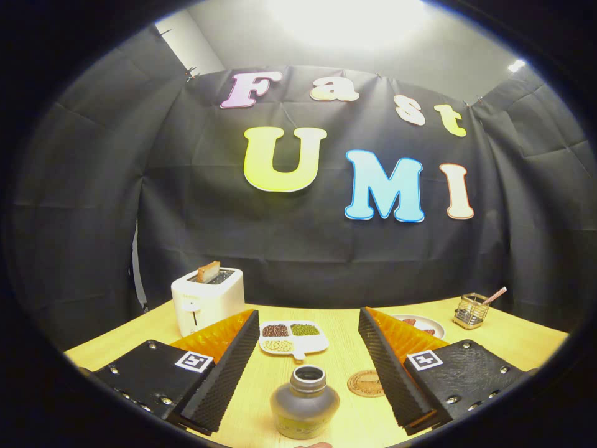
What distance separates the white toaster seen at (x=208, y=300) from the camera?
Answer: 30.1 cm
From the camera, how far is the white divided dish seen at (x=293, y=337)?
Answer: 34.0 cm
If you measured from the camera, would point (x=270, y=234) or the plate seen at (x=425, y=324) be closer?
Answer: the plate seen at (x=425, y=324)
Give the depth of point (x=341, y=214) relative to the camera.
Answer: 65.6 cm
What's the distance between the white toaster seen at (x=208, y=300) and the plate seen at (x=425, y=324)?
Answer: 49.3 cm
